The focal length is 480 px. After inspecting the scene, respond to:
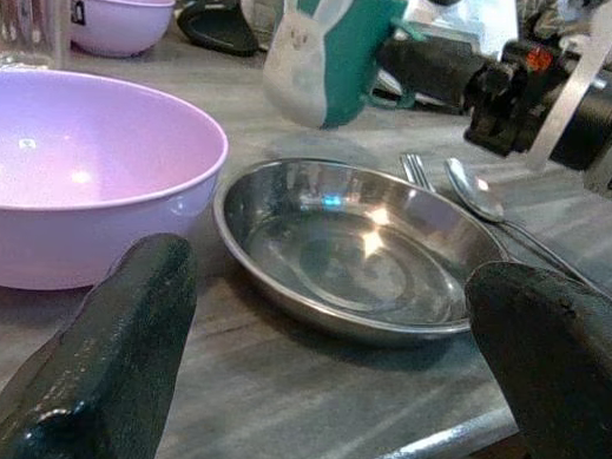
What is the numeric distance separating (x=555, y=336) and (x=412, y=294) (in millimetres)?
181

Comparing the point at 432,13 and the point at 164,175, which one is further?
the point at 432,13

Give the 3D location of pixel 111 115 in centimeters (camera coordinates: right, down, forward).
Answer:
(-10.3, -6.1, 25.5)

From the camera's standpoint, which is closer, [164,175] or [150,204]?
[150,204]

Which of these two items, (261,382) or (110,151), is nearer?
(261,382)

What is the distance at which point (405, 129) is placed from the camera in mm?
530

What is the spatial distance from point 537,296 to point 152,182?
20.8cm

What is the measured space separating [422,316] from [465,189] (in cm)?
16.3

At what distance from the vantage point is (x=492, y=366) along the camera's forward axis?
0.313 feet

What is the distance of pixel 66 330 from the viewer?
6.5 cm

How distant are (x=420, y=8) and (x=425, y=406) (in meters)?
0.546

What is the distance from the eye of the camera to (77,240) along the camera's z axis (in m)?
0.163

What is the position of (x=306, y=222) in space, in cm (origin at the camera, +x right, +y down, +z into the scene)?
(0.0, -0.4, 28.1)

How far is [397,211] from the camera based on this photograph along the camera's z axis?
0.302 metres

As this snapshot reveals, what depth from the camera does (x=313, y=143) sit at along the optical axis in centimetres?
42.3

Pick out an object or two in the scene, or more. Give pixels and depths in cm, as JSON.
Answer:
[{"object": "metal spoon", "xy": [488, 197], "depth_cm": 37.3}]

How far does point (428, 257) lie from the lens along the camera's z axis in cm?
27.9

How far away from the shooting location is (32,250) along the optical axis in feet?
0.527
